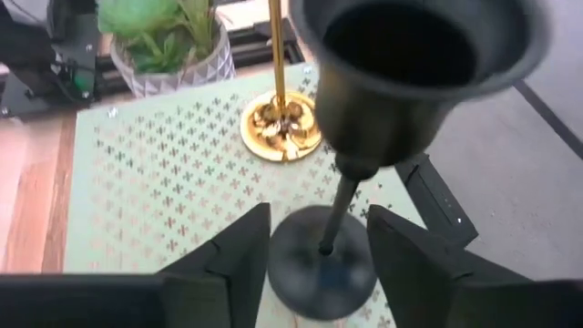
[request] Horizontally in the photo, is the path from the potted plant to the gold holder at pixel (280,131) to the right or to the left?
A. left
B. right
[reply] B
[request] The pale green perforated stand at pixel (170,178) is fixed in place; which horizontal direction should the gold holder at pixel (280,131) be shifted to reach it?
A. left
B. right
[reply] A
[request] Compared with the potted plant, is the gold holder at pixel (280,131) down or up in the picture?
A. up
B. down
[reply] B
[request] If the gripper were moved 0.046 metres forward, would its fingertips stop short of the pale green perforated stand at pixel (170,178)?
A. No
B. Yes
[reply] B
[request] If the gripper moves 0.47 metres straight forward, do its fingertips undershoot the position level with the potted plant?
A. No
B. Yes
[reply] A
